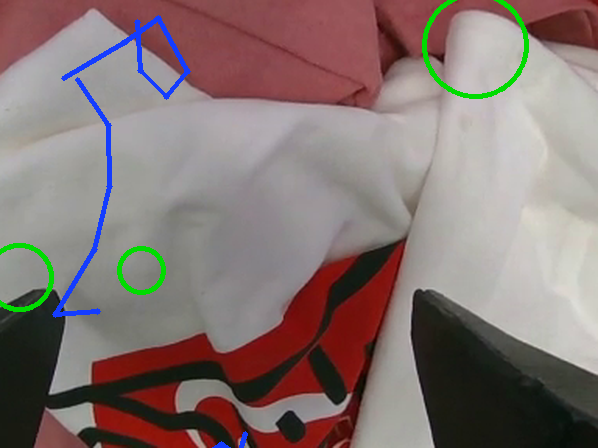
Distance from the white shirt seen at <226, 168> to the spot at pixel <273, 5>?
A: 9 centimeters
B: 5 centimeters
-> B
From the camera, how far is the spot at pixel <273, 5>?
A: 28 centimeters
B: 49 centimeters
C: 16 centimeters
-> C
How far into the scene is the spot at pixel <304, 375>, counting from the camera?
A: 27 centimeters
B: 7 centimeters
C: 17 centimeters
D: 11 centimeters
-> C
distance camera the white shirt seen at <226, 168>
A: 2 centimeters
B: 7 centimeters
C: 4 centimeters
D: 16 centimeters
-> D
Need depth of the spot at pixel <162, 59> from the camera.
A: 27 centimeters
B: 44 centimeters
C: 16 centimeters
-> C
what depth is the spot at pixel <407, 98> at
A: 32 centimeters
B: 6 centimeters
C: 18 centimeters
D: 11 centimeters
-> C
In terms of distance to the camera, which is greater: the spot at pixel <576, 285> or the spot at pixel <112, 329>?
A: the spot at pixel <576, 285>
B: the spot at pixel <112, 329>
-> A
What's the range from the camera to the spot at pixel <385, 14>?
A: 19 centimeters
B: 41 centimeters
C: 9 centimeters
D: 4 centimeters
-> A
